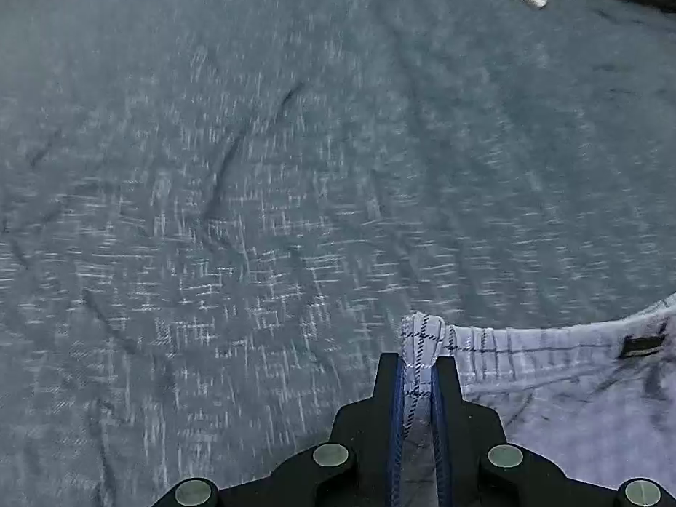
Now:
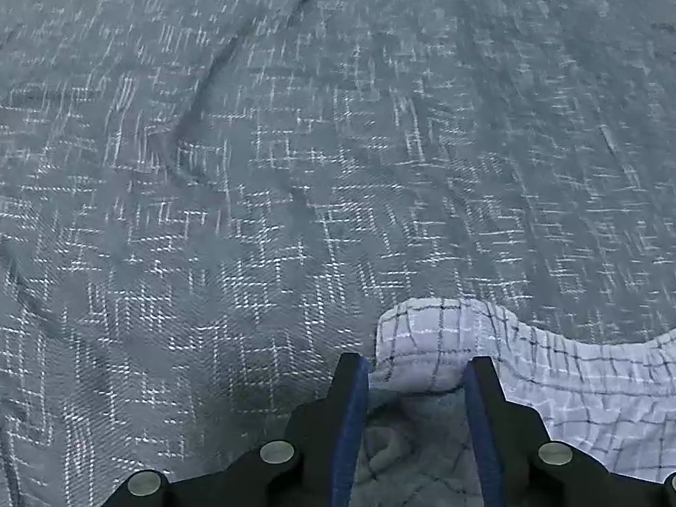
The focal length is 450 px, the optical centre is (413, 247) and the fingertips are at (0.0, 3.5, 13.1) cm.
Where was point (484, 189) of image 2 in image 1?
[426, 236]
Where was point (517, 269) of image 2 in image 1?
[452, 291]
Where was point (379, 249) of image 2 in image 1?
[351, 284]
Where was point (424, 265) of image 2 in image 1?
[383, 293]
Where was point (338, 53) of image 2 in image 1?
[315, 141]
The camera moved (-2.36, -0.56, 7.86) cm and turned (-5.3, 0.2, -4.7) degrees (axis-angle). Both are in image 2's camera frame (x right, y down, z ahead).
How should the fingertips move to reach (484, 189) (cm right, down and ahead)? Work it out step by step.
Same point in image 1: (426, 236)
Lens distortion: small
Corrected for the turn = (426, 236) rotated by (5.3, -0.2, 4.7) degrees = (427, 195)
Shift in x = 427 - 484 = -57 px
Pixels from centre = 427 - 413 = 14 px
Depth = (focal length · move right - pixels from centre · move ahead) / shift = (450 · (-2.36) - 14 · 7.86) / (-57) = (-1062 - 110.04) / (-57) = -1172.04 / (-57) = 20.6 cm
Right of the camera = (x - centre x) · depth / focal length = (484 - 413) · 20.6 / 450 = 3.3 cm
Down from the camera = (y - centre y) · depth / focal length = (189 - 247) · 20.6 / 450 = -2.7 cm
From the fingertips = (right, down, depth) - fingertips = (3.3, -2.7, 20.6) - (0.0, 3.5, 13.1) = (3.3, -6.2, 7.5) cm
Is that point where the fingertips would close? no
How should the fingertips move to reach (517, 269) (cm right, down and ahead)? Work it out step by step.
Same point in image 1: (452, 291)
Lens distortion: small
Corrected for the turn = (452, 291) rotated by (5.3, -0.2, 4.7) degrees = (448, 252)
Shift in x = 448 - 517 = -69 px
Pixels from centre = 448 - 413 = 35 px
Depth = (focal length · move right - pixels from centre · move ahead) / shift = (450 · (-2.36) - 35 · 7.86) / (-69) = (-1062 - 275.1) / (-69) = -1337.1 / (-69) = 19.4 cm
Right of the camera = (x - centre x) · depth / focal length = (517 - 413) · 19.4 / 450 = 4.5 cm
Down from the camera = (y - centre y) · depth / focal length = (269 - 247) · 19.4 / 450 = 0.9 cm
From the fingertips = (right, down, depth) - fingertips = (4.5, 0.9, 19.4) - (0.0, 3.5, 13.1) = (4.5, -2.6, 6.3) cm
Is that point where the fingertips would close? no
